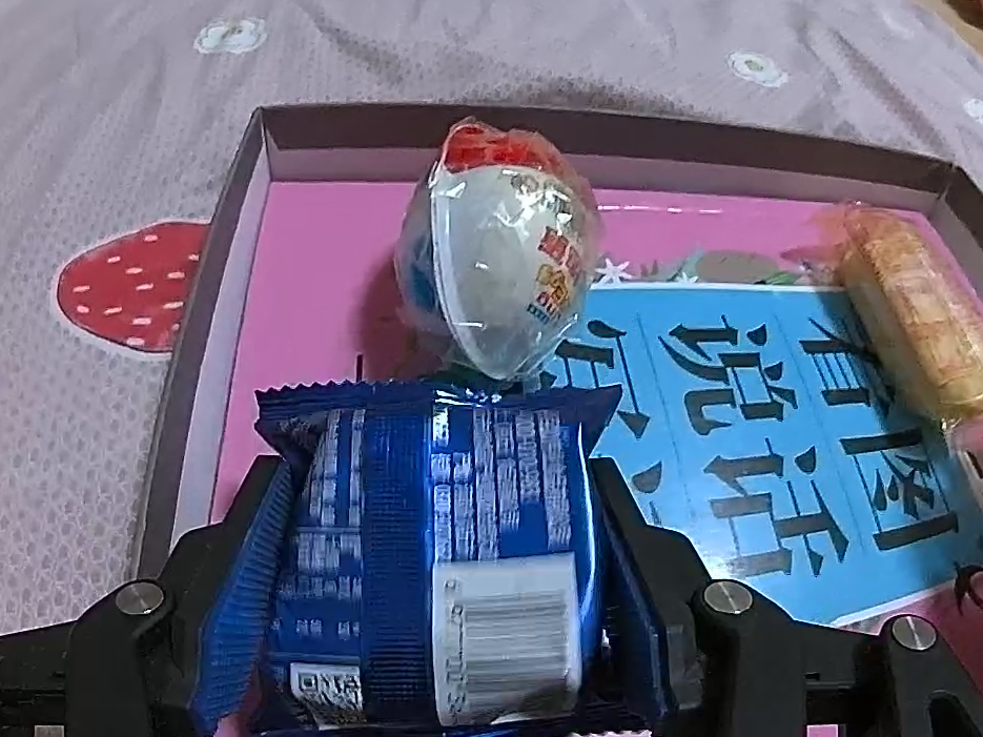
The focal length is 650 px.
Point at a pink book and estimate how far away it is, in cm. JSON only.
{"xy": [325, 267], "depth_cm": 19.7}
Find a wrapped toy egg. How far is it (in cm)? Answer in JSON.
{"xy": [504, 257], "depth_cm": 14.9}
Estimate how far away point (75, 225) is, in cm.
20.2
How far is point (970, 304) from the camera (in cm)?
16.9
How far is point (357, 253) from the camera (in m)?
0.202
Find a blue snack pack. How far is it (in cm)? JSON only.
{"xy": [441, 561], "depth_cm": 9.3}
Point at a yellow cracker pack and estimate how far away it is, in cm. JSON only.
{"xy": [919, 320], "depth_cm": 16.6}
